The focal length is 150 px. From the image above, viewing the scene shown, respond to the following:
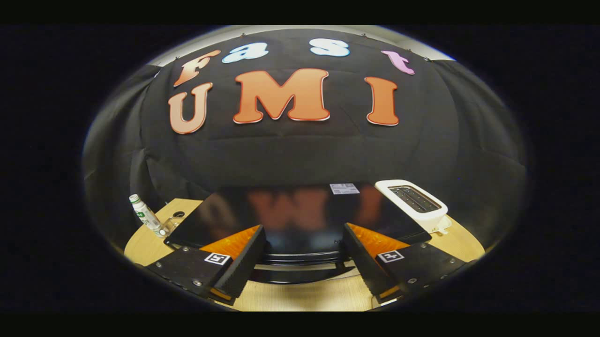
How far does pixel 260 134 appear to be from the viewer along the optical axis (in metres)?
0.525

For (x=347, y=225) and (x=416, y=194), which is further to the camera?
(x=416, y=194)

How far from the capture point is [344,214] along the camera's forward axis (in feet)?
0.658

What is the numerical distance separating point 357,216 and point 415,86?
2.621ft

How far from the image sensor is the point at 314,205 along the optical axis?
229mm

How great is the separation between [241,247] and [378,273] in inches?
3.81

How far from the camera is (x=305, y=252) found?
0.135 metres

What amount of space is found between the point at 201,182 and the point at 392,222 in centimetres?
69.9

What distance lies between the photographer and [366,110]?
0.513m

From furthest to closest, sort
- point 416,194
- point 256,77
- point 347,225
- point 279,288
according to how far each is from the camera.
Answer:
point 256,77
point 416,194
point 279,288
point 347,225

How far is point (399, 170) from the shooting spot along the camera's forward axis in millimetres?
626

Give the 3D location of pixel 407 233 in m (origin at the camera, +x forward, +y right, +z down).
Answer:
(0.141, 0.125, 0.081)

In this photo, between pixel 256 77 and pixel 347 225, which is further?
pixel 256 77

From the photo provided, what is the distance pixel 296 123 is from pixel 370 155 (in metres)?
0.329

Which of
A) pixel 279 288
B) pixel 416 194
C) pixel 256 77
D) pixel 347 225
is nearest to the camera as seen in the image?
pixel 347 225

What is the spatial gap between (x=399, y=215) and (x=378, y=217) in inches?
1.42

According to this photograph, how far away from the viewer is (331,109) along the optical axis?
0.503 metres

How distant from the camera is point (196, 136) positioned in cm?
49.5

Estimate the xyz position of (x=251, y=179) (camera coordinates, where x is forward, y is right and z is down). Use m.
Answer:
(0.584, -0.210, 0.022)

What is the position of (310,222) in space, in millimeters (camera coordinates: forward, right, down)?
(186, 8, 69)

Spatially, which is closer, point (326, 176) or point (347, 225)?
point (347, 225)

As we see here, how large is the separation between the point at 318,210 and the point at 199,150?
568 millimetres

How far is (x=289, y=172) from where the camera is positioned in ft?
1.924
